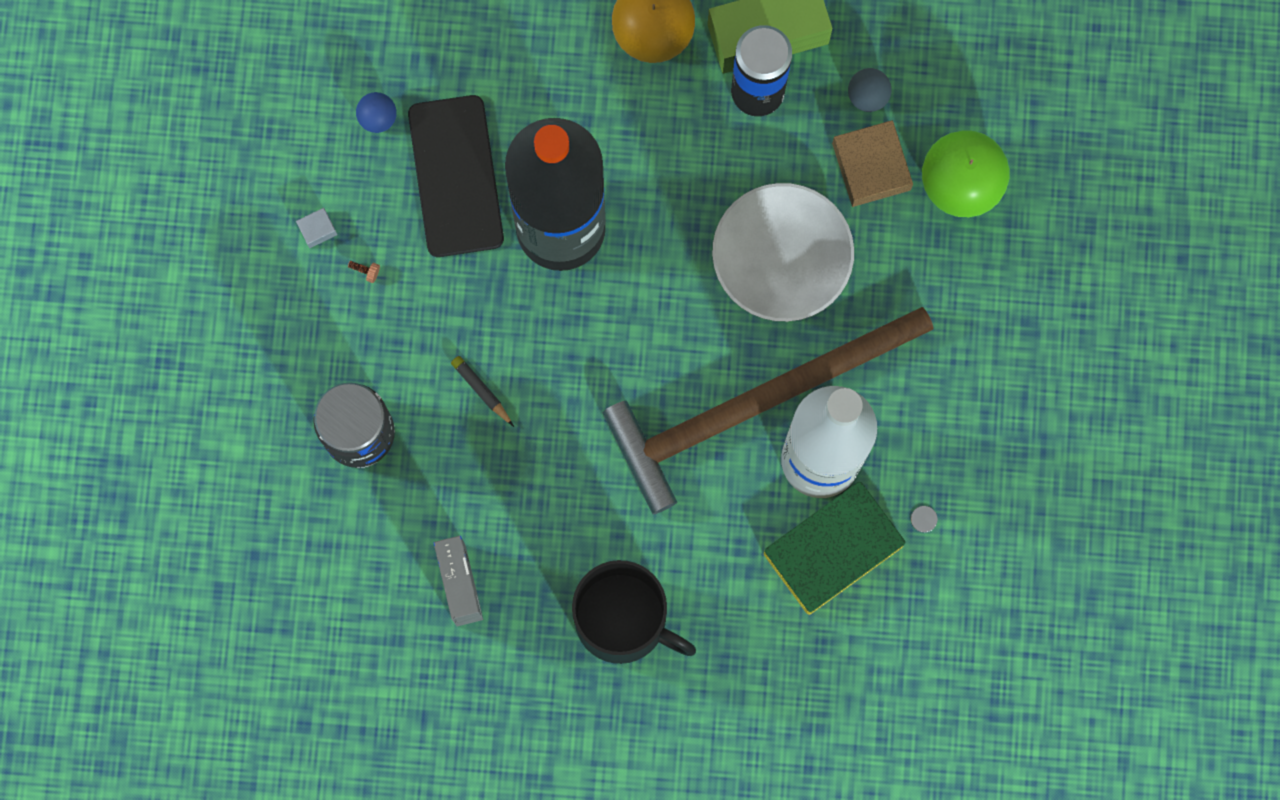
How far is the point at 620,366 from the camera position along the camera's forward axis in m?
2.599

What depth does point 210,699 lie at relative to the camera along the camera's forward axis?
2.542 metres

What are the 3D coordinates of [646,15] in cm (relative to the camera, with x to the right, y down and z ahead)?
(0.6, -37.1, 258.3)

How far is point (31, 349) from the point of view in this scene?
260.0 cm

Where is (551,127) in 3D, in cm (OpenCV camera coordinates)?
(-7.7, -23.6, 231.9)

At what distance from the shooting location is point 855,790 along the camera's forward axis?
2528 millimetres

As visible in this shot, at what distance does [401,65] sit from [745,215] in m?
0.374

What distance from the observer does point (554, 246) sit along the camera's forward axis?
2514 mm

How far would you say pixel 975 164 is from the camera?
2555mm

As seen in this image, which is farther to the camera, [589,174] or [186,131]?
[186,131]

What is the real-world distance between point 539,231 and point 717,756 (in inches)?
20.66

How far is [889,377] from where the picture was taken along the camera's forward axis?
8.523 ft

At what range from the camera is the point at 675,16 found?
2587mm

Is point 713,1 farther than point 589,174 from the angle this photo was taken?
Yes

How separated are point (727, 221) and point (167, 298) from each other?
1.808ft

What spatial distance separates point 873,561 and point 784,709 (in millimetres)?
164
